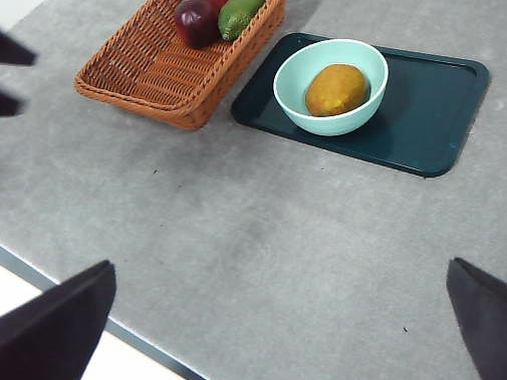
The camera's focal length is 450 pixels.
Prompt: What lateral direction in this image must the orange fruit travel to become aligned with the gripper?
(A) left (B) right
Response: (A) left

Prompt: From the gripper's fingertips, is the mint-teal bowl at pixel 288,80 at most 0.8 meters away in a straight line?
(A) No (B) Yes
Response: (B) Yes

